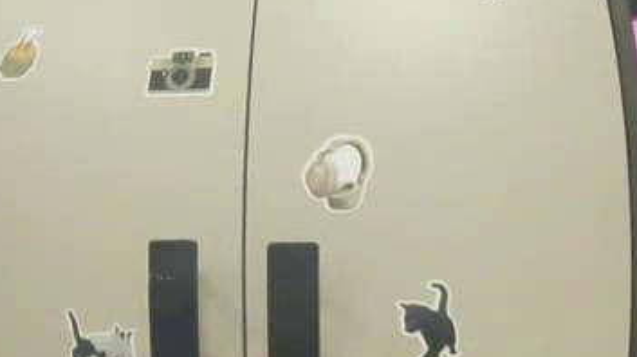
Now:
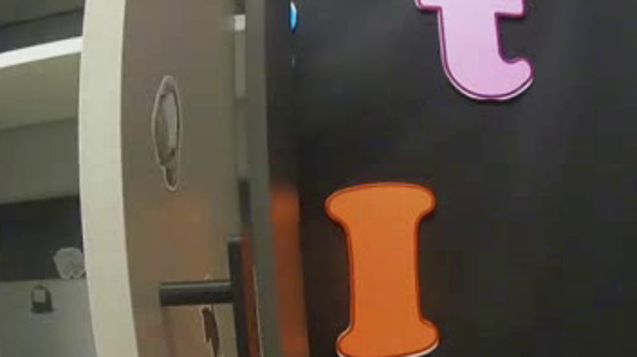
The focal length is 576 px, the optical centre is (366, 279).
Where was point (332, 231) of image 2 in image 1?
hidden
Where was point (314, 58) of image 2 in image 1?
hidden
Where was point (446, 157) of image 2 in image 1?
hidden
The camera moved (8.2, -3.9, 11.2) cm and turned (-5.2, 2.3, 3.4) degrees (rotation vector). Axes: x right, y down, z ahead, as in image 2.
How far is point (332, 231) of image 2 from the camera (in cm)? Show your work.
Same point in image 1: hidden, so can't triangulate
Depth by eye: about 84.2 cm
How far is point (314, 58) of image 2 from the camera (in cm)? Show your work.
Same point in image 1: hidden, so can't triangulate
Depth by eye: about 81.2 cm
